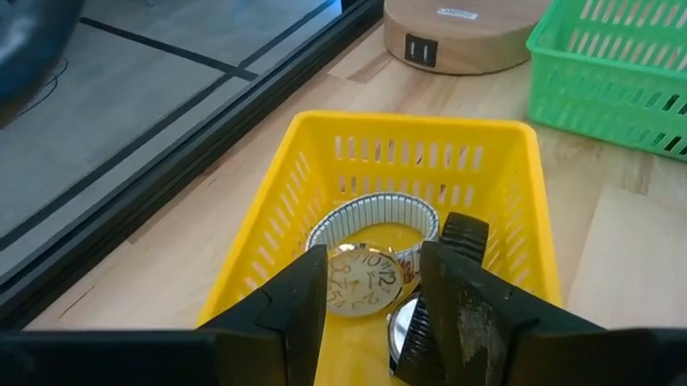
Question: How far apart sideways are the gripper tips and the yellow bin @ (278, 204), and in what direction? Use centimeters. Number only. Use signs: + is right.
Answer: -4.0

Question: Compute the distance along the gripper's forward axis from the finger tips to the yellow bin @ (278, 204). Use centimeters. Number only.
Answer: 4.9

